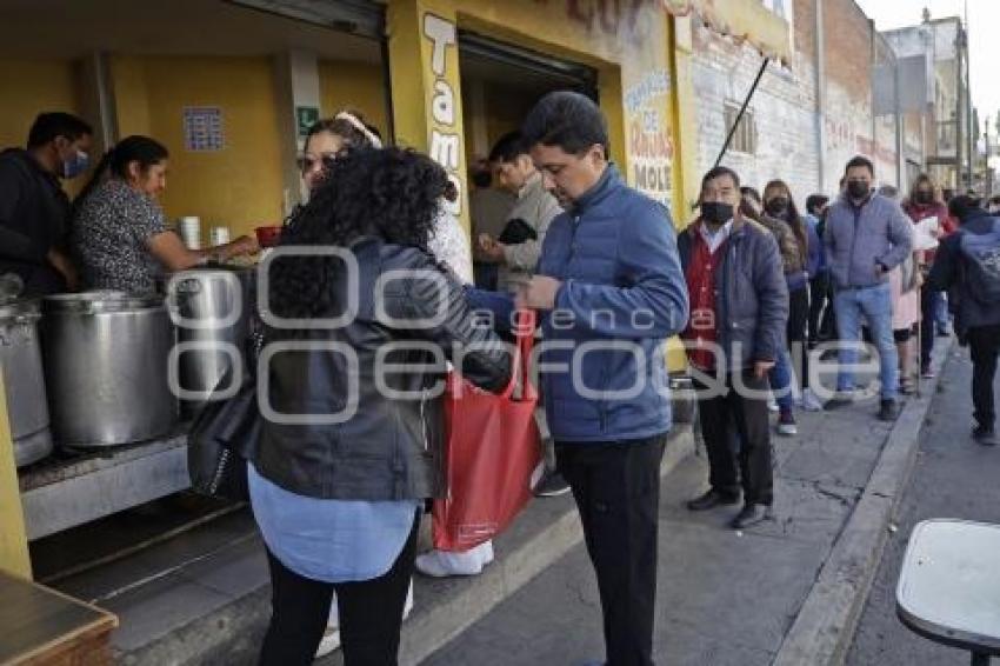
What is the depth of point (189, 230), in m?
4.96
